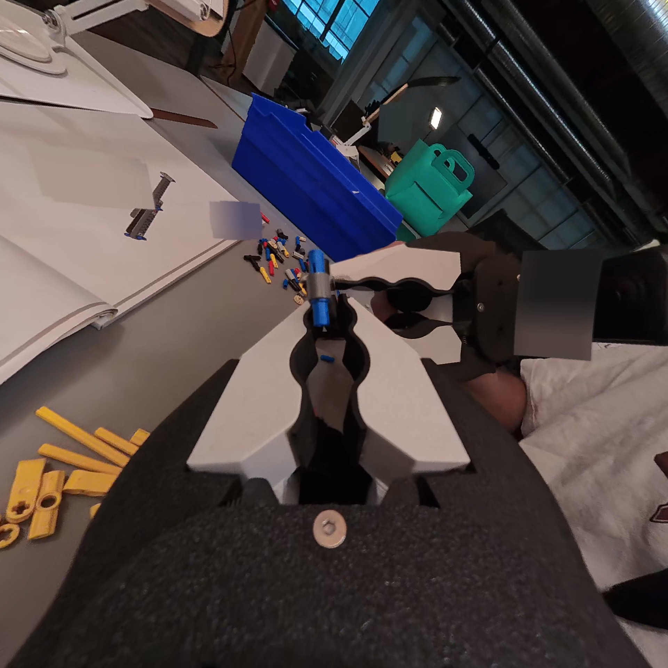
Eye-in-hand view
### Compare pixel (626, 405) with pixel (557, 93): which one is closer to the camera?
1. pixel (557, 93) 2. pixel (626, 405)
2.

### Compare pixel (598, 48) with pixel (538, 130): which one is closer to the camera?
1. pixel (598, 48) 2. pixel (538, 130)
1.

### Compare pixel (335, 493) with pixel (577, 157): which one is closer to the camera?
1. pixel (577, 157) 2. pixel (335, 493)
2.

### What's the depth of pixel (664, 237) in this frame?
1. 0.72 m 2. 4.17 m 3. 2.32 m 4. 1.29 m
2.

### How far do you reckon pixel (557, 93) is from pixel (577, 157)?
1. 4.36 m 2. 2.15 m 3. 1.06 m 4. 0.52 m
3.

